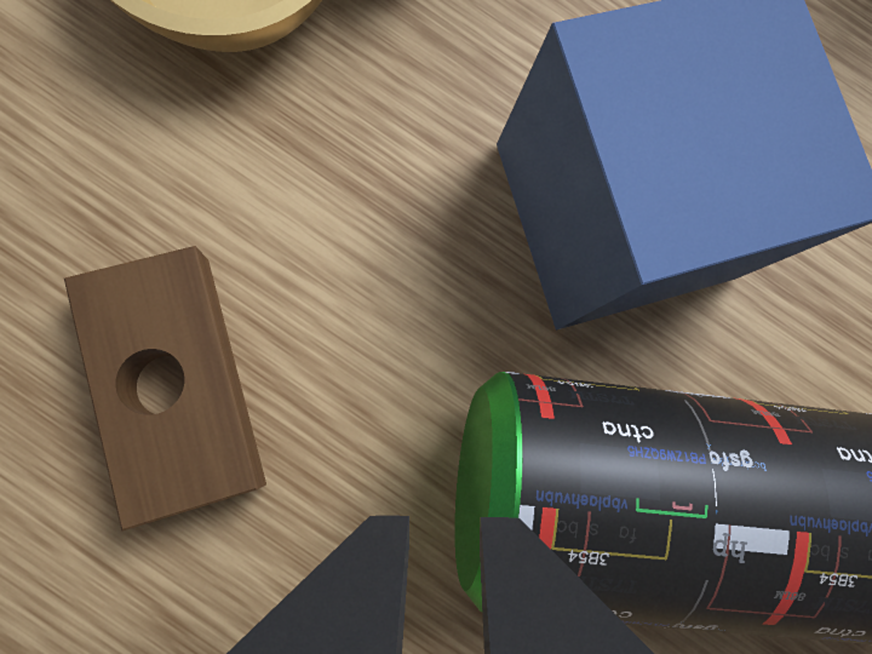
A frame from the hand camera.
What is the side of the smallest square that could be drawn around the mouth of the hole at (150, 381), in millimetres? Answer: Around 16 millimeters
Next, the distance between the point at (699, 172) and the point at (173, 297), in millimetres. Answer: Around 124 millimeters
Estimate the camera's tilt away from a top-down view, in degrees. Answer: Around 11°
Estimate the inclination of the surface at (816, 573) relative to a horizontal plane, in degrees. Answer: Around 20°
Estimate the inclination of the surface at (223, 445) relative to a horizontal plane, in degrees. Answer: Around 0°
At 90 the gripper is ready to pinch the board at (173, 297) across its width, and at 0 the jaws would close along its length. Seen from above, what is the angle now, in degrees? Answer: Around 72°
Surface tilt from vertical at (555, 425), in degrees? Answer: Around 58°
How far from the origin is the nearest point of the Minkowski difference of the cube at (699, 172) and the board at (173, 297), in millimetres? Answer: Around 87 millimeters
